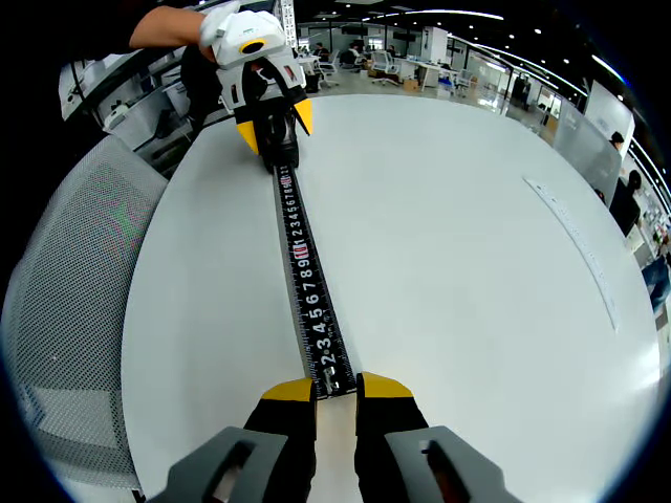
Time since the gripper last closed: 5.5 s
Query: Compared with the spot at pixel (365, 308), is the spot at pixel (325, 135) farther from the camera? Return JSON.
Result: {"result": true}
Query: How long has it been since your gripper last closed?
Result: It has been 5.5 seconds since my gripper last closed.
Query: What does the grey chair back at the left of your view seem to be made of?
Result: It seems to be made of woven mesh.
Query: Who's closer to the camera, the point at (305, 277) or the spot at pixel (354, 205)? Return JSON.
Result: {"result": "point at (305, 277)"}
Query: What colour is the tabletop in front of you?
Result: The tabletop is white.
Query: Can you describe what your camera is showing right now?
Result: A black measuring tape is stretched across a white table between my gripper and another hand-held gripper, with a large office in the background.
